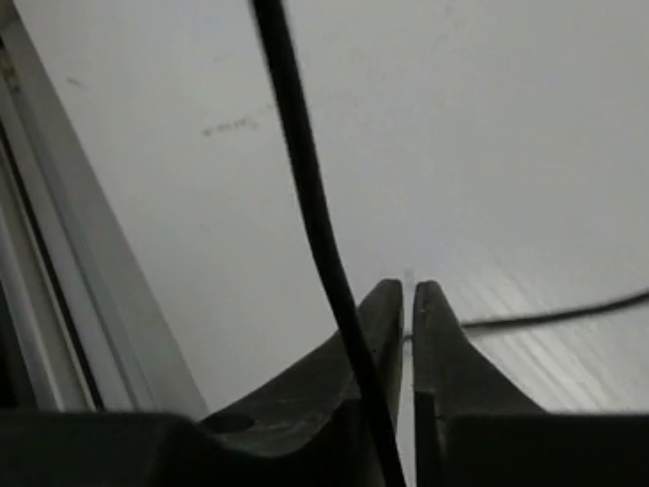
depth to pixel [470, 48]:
11.1 inches
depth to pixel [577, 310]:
8.3 inches
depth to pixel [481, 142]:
10.1 inches
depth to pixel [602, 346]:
7.9 inches
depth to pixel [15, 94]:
17.1 inches
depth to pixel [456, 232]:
9.6 inches
